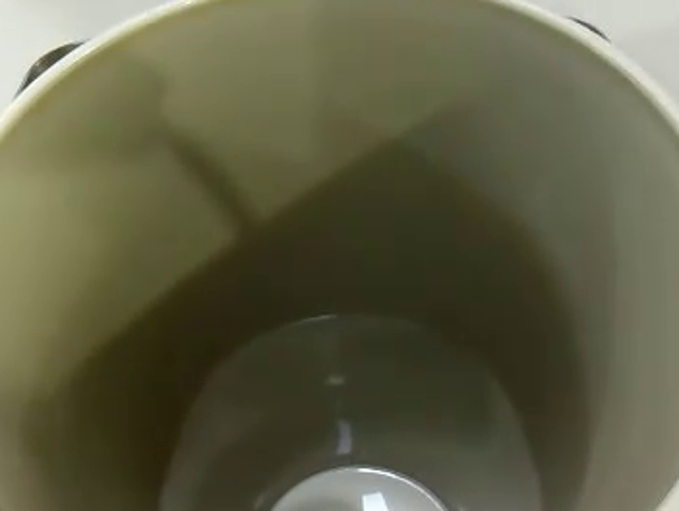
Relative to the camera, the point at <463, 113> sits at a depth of 12.7 cm.
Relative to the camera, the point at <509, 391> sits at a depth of 15.8 cm.
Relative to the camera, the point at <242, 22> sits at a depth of 12.1 cm.
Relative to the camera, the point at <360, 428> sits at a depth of 17.4 cm.
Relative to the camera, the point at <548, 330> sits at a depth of 13.8 cm.
